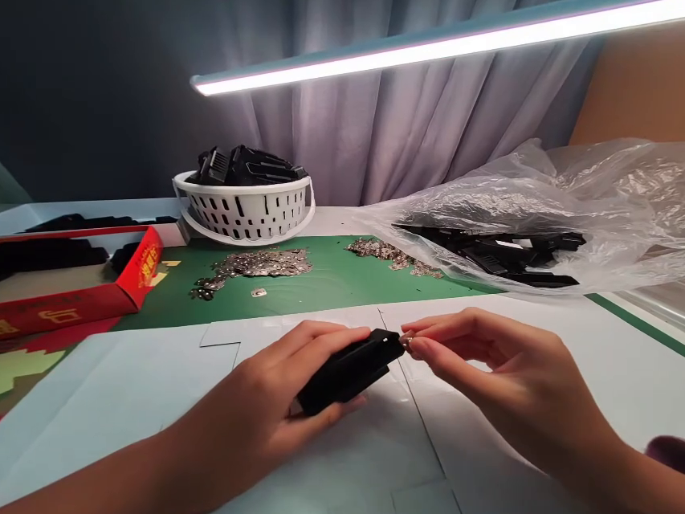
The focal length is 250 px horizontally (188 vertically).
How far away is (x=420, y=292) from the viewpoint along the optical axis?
0.28m

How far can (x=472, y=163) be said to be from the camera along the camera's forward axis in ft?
1.59

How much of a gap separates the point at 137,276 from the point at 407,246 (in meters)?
0.30

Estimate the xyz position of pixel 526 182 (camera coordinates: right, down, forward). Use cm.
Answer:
(24.4, -13.2, 30.3)

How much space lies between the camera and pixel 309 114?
394mm

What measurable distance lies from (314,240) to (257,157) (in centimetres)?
17.0

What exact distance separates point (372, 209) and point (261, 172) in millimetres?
170

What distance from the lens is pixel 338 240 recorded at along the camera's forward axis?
402 mm

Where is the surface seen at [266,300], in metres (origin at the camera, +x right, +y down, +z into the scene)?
(-0.078, 0.059, 0.272)

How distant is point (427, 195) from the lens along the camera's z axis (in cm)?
36.2

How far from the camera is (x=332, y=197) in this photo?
0.58 m

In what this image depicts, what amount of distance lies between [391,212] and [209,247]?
0.28m

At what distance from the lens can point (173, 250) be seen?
1.245 ft

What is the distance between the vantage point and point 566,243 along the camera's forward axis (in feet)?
0.94

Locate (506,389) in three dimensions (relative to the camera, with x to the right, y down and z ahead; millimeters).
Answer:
(70, 75, 106)

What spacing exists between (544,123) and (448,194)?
0.36 m

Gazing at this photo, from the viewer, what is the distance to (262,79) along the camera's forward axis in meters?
0.24

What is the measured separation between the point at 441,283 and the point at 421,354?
7.26 inches
